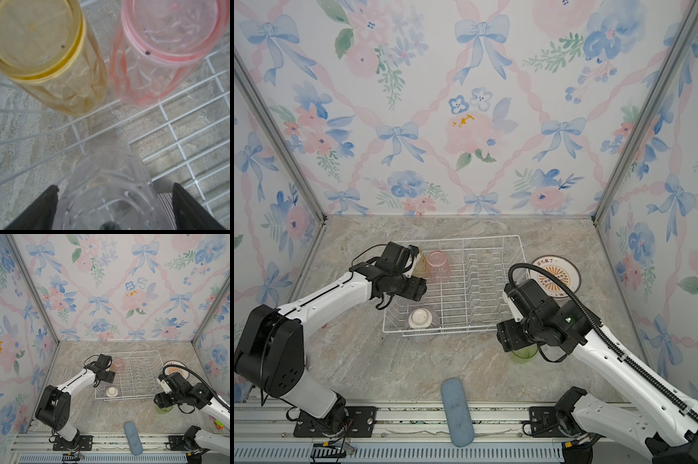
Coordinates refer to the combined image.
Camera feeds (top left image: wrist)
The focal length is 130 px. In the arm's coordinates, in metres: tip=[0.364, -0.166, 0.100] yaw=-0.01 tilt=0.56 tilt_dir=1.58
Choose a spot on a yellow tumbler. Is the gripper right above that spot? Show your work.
Yellow tumbler: pixel (34, 50)
Going straight down, the gripper lands at: (110, 192)
Error right in the image ≈ -0.044 m
Error up in the image ≈ 0.087 m
Image right, in the arm's axes = (cos(yaw), sin(yaw)) = (cos(-0.01), sin(-0.01)) = (1.000, -0.010)
Image up, in the arm's axes = (-sin(yaw), cos(yaw)) = (0.010, 1.000)
Move = error right × image right + error up × image up = -0.044 × (1.000, -0.010) + 0.087 × (0.010, 1.000) = (-0.043, 0.087) m
Target = tip + move = (0.364, -0.166) + (-0.043, 0.087) = (0.321, -0.079) m
Length of the move = √((-0.043)² + 0.087²) = 0.097 m
Lined up (within 0.02 m)? 0.097 ≥ 0.02, so no
